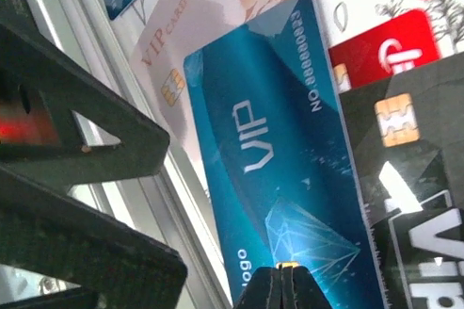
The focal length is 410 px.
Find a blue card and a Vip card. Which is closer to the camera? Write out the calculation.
Blue card: at (262, 93), depth: about 11.7 cm
Vip card: at (395, 46), depth: about 9.4 cm
Depths: 9.4 < 11.7
Closer to the camera: Vip card
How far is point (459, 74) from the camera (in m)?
0.086
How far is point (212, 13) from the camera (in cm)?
12.8
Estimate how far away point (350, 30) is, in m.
0.101
